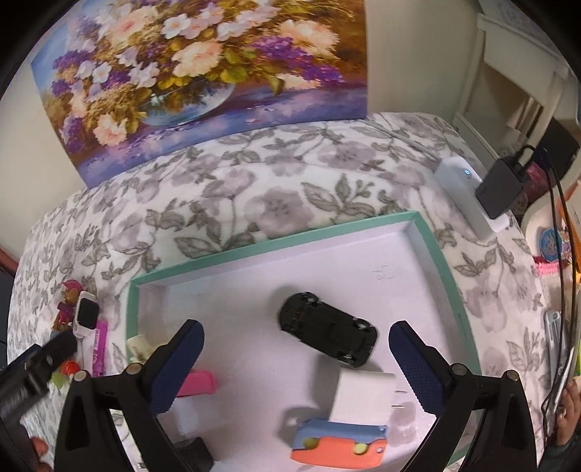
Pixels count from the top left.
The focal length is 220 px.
**Are the camera and the spot at (470, 299) less than 10 cm apart?**
no

**Give the depth of the teal-rimmed tray seen at (441, 261) relative to the camera. Answer in cm. Answer in a sentence.**
The teal-rimmed tray seen at (441, 261) sits about 16.6 cm away.

**For this image, determine the depth of the spot at (261, 440). Answer in cm. Answer in a sentence.**
I'd estimate 13.7 cm.

**Could you estimate how far the spot at (257, 230) is from the camera, in cm? Tell me briefly.**
Estimated at 22.5 cm.

**Would the spot at (311, 410) be more than 7 cm from the camera in this shot?**
yes

**If you measured straight from the teal-rimmed tray seen at (441, 261) to the spot at (257, 230) with a ruler, what would you get, in cm? Answer in a sentence.**
My estimate is 18.0 cm.

**If you measured straight from the spot at (443, 293) to the spot at (311, 410) with a ruler, what would you get, in cm? Tell me briefly.**
Just about 15.1 cm.

**Need depth of the spot at (306, 343) from the camera. Answer in cm. Tell me briefly.**
Roughly 14.8 cm.

